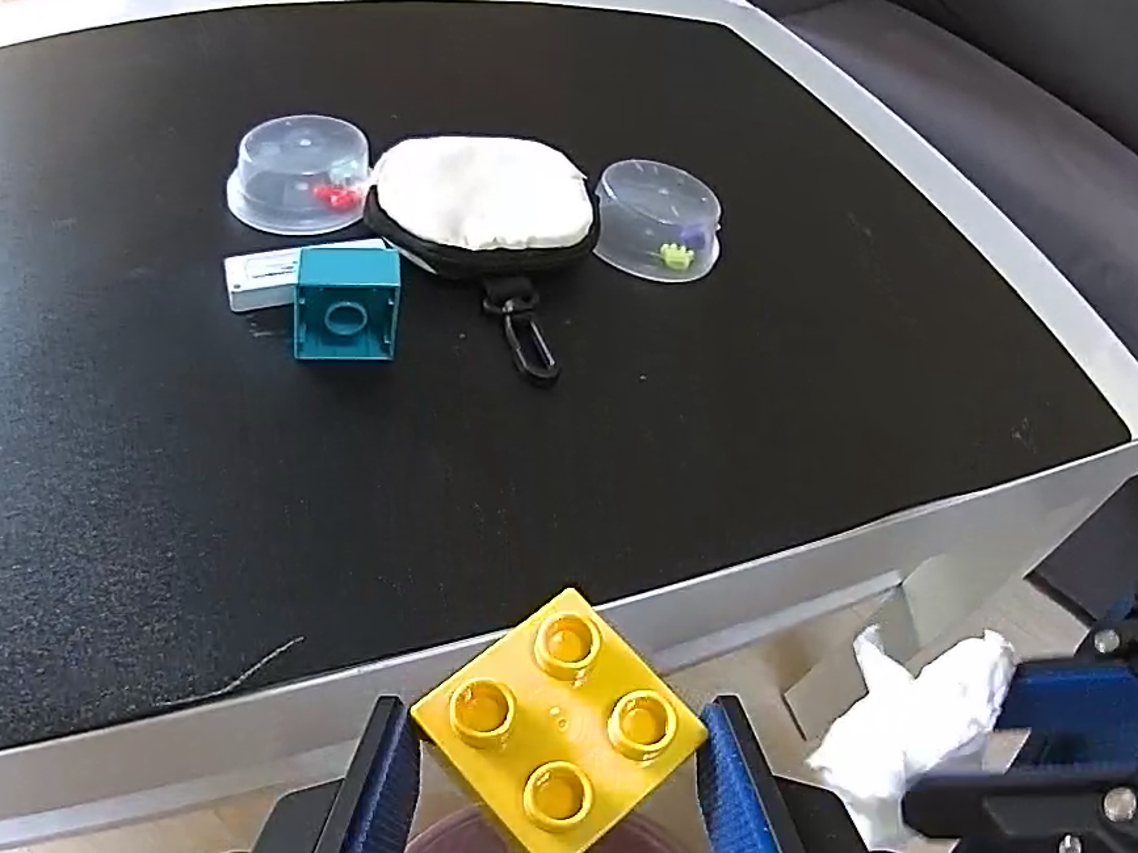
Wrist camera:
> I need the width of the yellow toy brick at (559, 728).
That'd be about 30 millimetres.
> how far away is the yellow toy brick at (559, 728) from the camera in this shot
109 millimetres from the camera.
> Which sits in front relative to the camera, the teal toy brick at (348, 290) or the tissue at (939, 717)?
Pretty sure it's the tissue.
